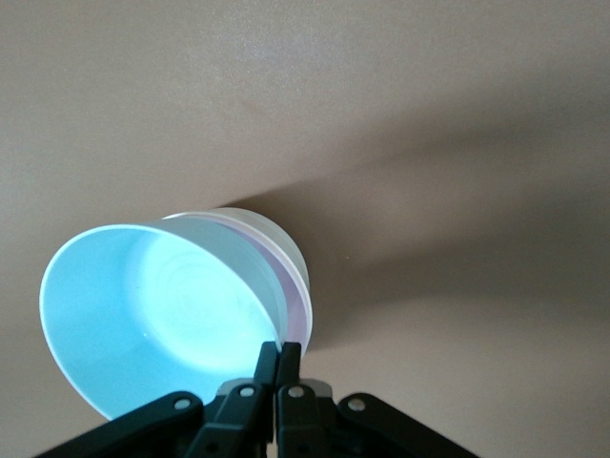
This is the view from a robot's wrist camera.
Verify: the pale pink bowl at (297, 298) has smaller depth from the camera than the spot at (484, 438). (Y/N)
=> Y
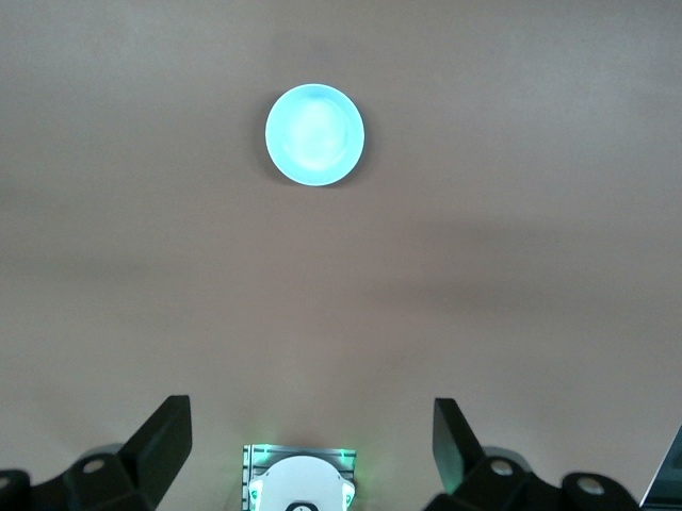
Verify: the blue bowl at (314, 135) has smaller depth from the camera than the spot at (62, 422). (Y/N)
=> Y
